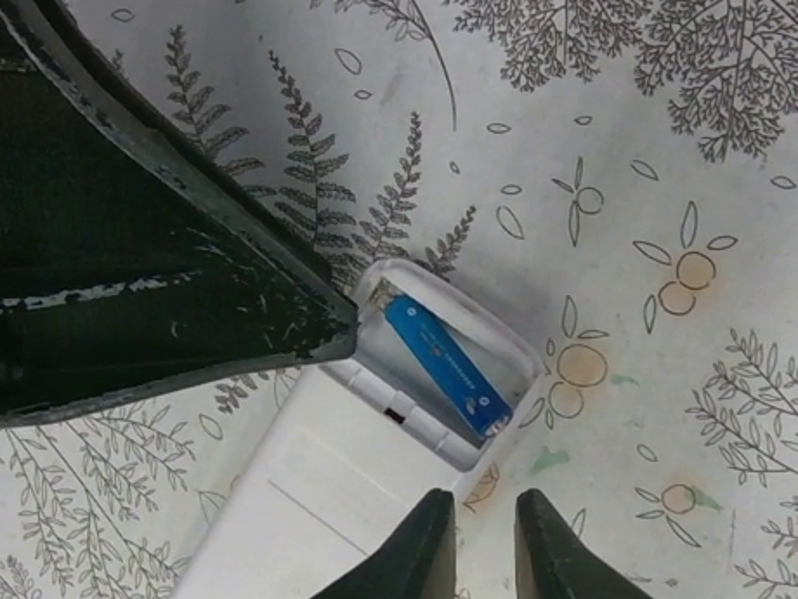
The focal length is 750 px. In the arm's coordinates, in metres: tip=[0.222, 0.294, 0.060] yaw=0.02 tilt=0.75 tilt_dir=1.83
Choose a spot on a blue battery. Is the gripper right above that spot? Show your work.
Blue battery: at (483, 407)
Where the gripper would land: (529, 451)
Error right in the picture ≈ -0.007 m
Error up in the picture ≈ 0.015 m
Picture right, in the arm's axes = (cos(yaw), sin(yaw)) = (cos(0.02), sin(0.02)) = (1.000, 0.020)
Picture up, in the arm's axes = (-sin(yaw), cos(yaw)) = (-0.020, 1.000)
Move = error right · picture right + error up · picture up = -0.007 · (1.000, 0.020) + 0.015 · (-0.020, 1.000) = (-0.007, 0.015) m
Target = tip + move = (0.222, 0.294) + (-0.007, 0.015) = (0.215, 0.309) m
Length of the move = √((-0.007)² + 0.015²) = 0.017 m
Lined up (within 0.02 m)? 0.017 < 0.02, so yes
